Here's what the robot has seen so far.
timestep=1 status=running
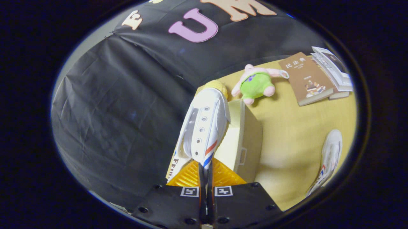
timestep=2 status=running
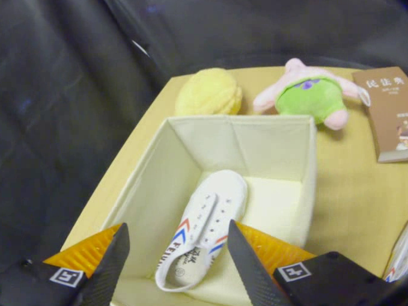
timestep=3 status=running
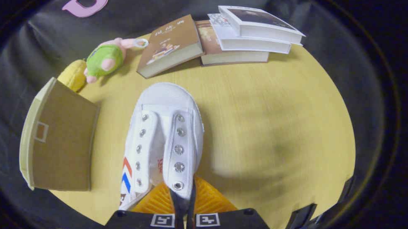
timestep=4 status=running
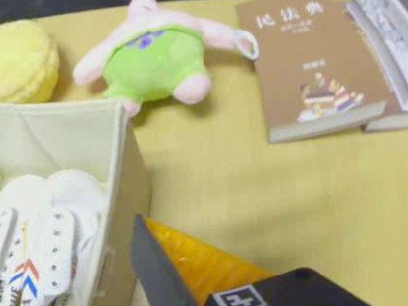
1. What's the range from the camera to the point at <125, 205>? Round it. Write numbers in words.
Nine inches
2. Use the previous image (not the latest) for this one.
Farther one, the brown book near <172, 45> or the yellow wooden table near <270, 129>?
The brown book
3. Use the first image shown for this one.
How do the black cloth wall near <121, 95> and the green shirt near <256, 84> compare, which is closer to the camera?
The green shirt
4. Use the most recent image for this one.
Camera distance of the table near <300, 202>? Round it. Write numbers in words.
Fifteen inches
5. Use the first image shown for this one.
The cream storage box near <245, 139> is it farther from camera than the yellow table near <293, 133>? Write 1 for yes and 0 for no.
0
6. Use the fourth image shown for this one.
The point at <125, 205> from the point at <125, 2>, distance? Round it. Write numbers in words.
Twenty-seven inches
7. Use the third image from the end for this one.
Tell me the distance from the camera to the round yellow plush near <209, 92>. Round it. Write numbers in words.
Sixteen inches
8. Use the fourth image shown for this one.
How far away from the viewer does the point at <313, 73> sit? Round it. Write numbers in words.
Sixteen inches
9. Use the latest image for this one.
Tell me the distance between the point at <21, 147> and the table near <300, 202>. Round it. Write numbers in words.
Thirteen inches
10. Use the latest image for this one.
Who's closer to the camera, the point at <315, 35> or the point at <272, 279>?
The point at <272, 279>
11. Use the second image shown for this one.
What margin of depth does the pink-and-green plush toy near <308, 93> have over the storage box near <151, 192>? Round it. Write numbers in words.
Two inches
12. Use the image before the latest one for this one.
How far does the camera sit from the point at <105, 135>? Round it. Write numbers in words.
Ten inches
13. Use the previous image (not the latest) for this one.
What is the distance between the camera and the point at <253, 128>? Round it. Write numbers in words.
Nine inches
